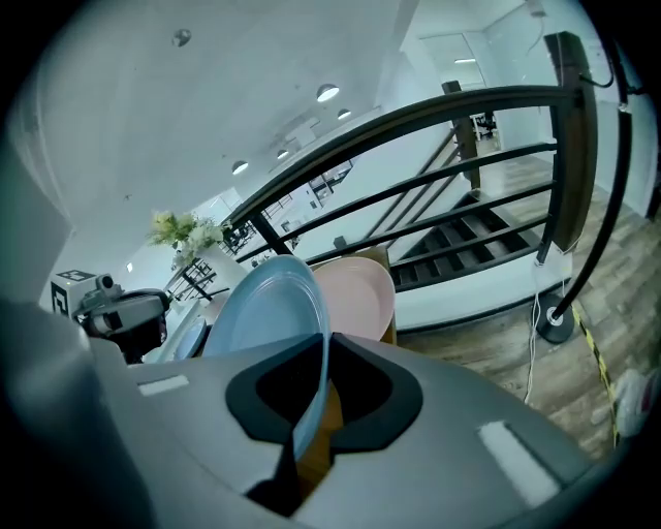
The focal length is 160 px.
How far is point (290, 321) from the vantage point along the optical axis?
154 mm

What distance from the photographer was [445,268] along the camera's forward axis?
4.726 ft

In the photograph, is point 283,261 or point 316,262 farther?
point 316,262

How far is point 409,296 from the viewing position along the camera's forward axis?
2.723ft

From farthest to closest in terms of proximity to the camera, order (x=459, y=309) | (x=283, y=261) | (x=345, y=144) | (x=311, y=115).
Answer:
(x=311, y=115), (x=459, y=309), (x=345, y=144), (x=283, y=261)

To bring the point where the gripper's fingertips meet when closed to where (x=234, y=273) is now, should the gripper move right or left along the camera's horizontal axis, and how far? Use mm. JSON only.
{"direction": "left", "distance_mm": 332}

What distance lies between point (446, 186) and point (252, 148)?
6.083 m

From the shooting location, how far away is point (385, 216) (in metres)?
2.020

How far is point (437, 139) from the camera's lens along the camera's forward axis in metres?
1.306

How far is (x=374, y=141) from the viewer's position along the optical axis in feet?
1.313

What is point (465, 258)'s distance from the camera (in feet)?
4.080

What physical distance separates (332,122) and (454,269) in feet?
21.695

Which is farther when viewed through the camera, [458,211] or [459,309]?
[459,309]

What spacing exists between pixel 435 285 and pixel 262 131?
6.280 metres

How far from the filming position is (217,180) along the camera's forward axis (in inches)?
157.61

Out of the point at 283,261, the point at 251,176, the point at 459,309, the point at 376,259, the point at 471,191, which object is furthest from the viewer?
the point at 251,176

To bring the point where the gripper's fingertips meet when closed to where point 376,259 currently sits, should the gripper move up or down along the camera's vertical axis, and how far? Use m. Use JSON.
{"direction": "up", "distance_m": 0.046}

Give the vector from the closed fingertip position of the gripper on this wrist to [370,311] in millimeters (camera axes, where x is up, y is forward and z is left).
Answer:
(-45, 159, -74)

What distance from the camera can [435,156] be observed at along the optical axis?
141.8 cm

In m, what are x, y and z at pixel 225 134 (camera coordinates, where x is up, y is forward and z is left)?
(3.435, 3.188, 3.005)

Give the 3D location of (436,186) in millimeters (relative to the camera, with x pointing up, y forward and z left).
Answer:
(865, 1614, -1274)

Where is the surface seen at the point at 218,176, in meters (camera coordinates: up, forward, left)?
(2.582, 3.998, 3.647)

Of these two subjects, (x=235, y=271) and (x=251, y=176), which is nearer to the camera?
(x=235, y=271)

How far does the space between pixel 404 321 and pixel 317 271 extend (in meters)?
0.754

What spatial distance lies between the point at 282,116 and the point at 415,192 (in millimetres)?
5175

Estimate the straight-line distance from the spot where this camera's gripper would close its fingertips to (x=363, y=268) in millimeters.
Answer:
237

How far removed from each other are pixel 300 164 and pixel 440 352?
1.122 meters
